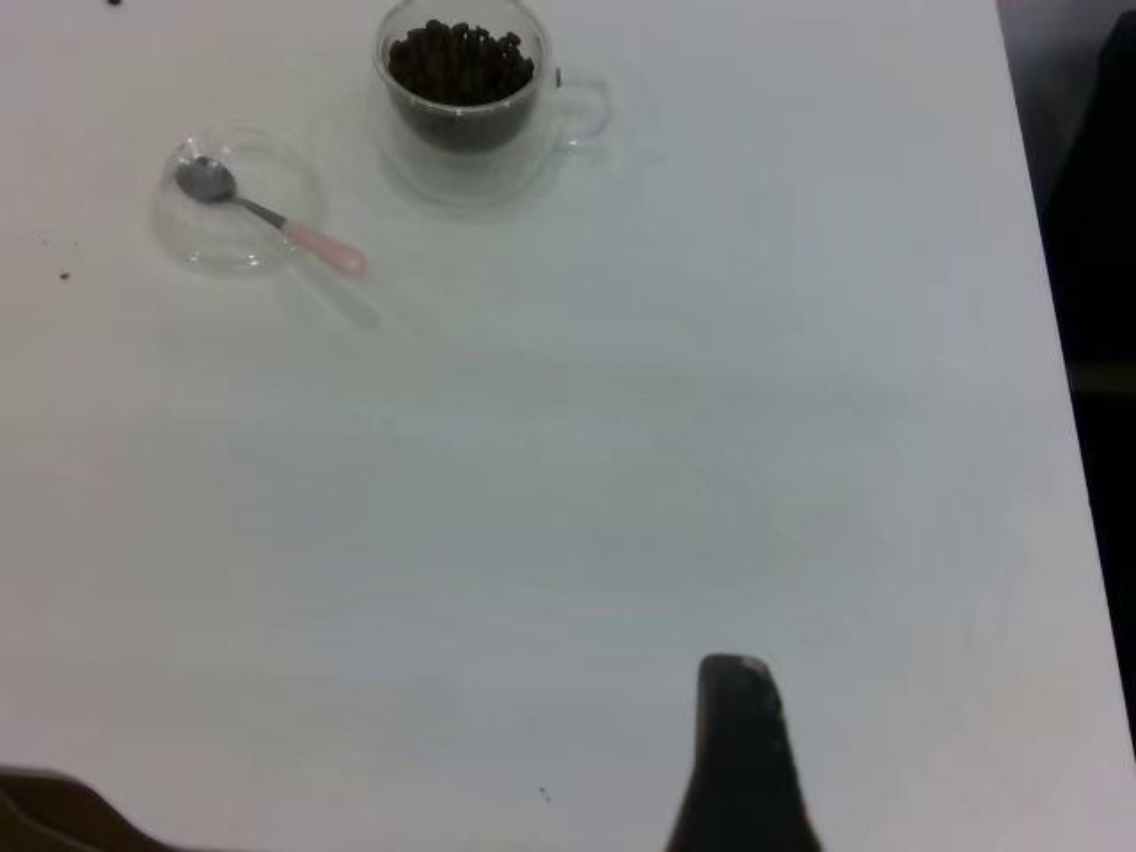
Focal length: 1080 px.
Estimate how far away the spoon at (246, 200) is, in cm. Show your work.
Real size ≈ 10.9 cm
Opposite edges: (180, 167), (364, 259)
Apparent size = √((364 − 180)² + (259 − 167)²) = 206 px
Distance = focal length × real size / apparent size = 1080 × 10.9 / 206 = 57.1 cm
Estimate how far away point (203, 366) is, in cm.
51.8
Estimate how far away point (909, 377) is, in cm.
54.4
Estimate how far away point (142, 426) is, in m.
0.50
